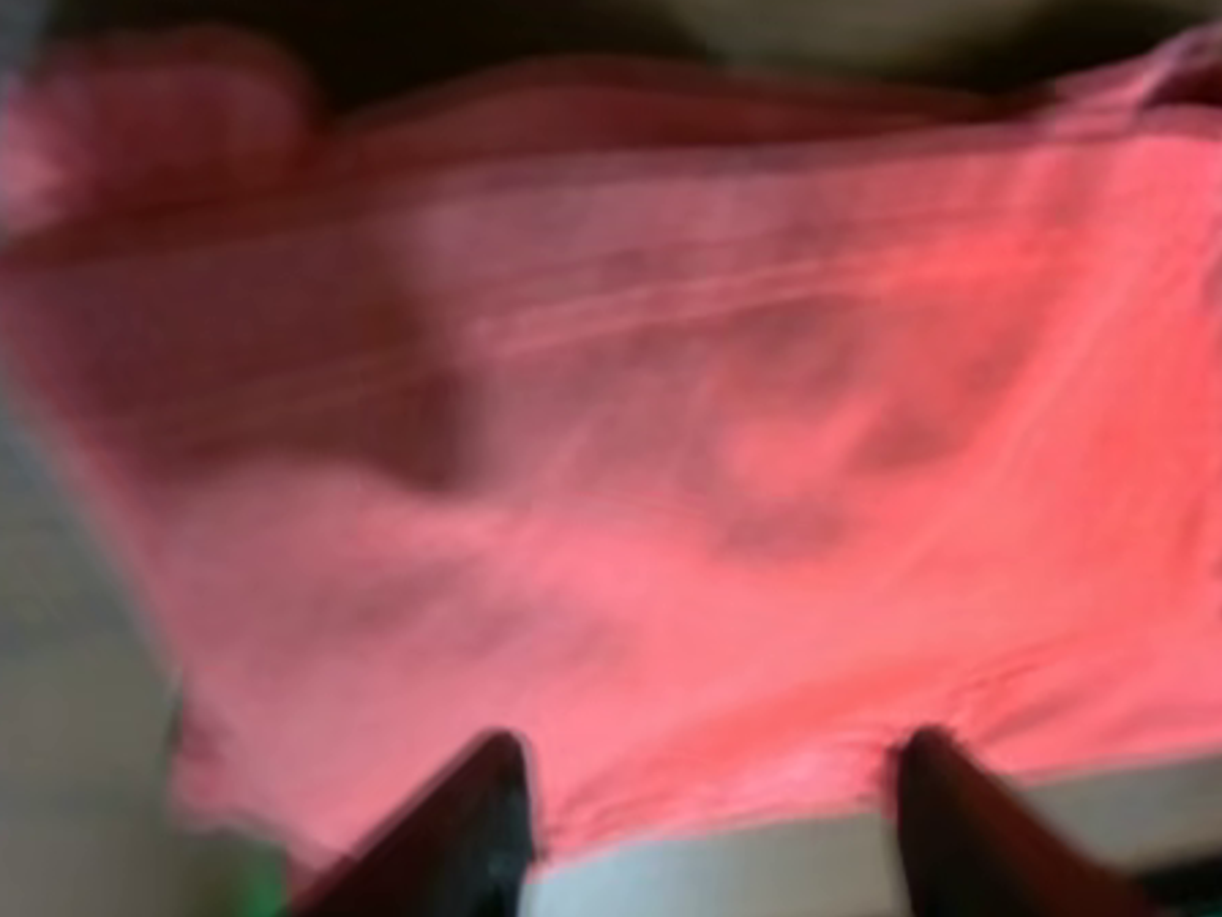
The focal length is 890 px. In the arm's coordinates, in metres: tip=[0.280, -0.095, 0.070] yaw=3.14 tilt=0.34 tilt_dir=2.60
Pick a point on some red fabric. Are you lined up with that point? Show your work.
Red fabric: at (636, 418)
Where the gripper would land: (602, 468)
Error right in the image ≈ 0.006 m
Error up in the image ≈ 0.008 m
Image right, in the arm's axes = (cos(yaw), sin(yaw)) = (cos(3.14), sin(3.14)) = (-1.000, 0.002)
Image up, in the arm's axes = (-sin(yaw), cos(yaw)) = (-0.002, -1.000)
Move = error right * image right + error up * image up = 0.006 * (-1.000, 0.002) + 0.008 * (-0.002, -1.000) = (-0.006, -0.008) m
Target = tip + move = (0.280, -0.095) + (-0.006, -0.008) = (0.274, -0.103) m
Length of the move = sqrt((-0.006)^2 + (-0.008)^2) = 0.010 m
Lined up (within 0.02 m)? 0.010 < 0.02, so yes
